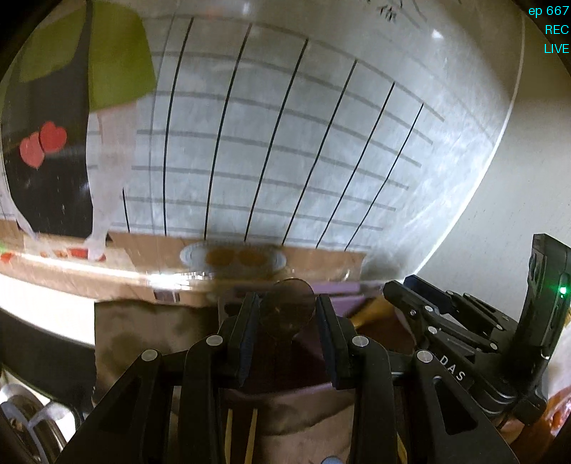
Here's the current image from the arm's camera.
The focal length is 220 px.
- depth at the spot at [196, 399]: 1.9 in
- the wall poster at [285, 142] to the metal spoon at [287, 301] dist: 4.6 in
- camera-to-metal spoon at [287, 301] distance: 4.8 in
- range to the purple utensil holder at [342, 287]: 8.7 in
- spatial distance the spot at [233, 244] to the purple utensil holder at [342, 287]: 4.8 in
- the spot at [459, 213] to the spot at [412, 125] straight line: 7.8 in
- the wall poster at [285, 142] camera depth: 6.3 in
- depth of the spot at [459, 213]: 10.6 in
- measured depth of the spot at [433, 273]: 12.4 in
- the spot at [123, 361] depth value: 6.3 in
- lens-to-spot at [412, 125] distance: 6.4 in
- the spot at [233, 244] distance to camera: 8.7 in
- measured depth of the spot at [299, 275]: 10.8 in
